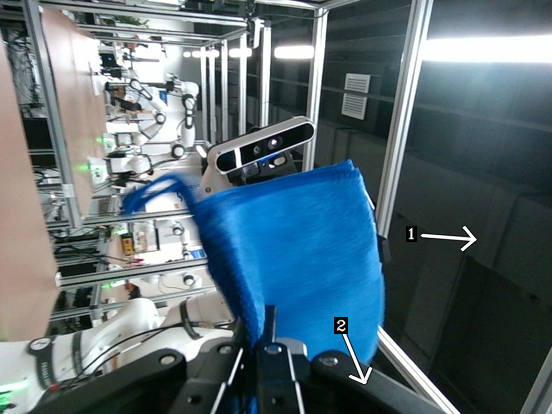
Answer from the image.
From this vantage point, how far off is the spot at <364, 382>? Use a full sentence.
The spot at <364, 382> is at a depth of 9.9 centimeters.
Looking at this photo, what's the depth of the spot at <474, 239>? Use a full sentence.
The spot at <474, 239> appears at a camera distance of 242.7 centimeters.
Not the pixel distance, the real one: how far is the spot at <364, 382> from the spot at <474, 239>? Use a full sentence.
distance from the spot at <364, 382> to the spot at <474, 239> is roughly 272.6 centimeters
